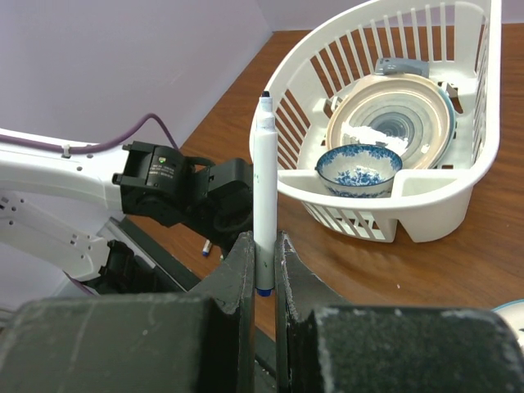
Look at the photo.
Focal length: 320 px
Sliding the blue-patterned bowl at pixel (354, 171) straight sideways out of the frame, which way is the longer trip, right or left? Left
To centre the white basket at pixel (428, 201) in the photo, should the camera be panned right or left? Right
